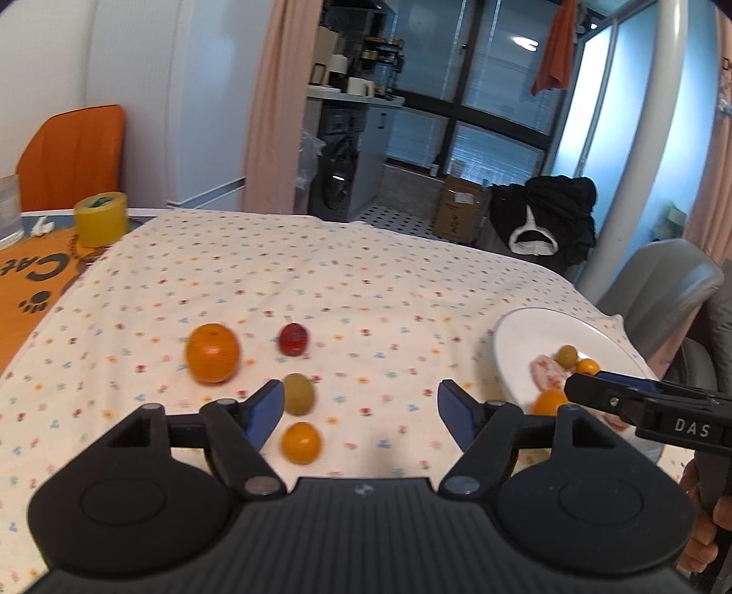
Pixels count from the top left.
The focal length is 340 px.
Query: Is the green fruit at pixel (298, 393) nearer to the camera than the flowered tablecloth at pixel (320, 293), or the other way round?
Result: The green fruit.
Query: Is distance camera to the spot at pixel (229, 353) smaller than 4.6 inches?
Result: No.
Query: Which is nearer in depth, the spot at pixel (543, 227) or the spot at pixel (453, 331)?
Result: The spot at pixel (453, 331).
Query: Along the optical axis, what's the offset from the spot at pixel (394, 422) to the spot at pixel (526, 228) in inches? Round it.
Result: Approx. 33 inches.
Query: Estimate the camera's range to the spot at pixel (244, 273). Report lengths in inches. Round it.
Result: Approx. 14 inches.
Query: For this image, determine the depth of the spot at pixel (348, 104). Report lengths in inches. Round it.
Result: Approx. 62 inches.
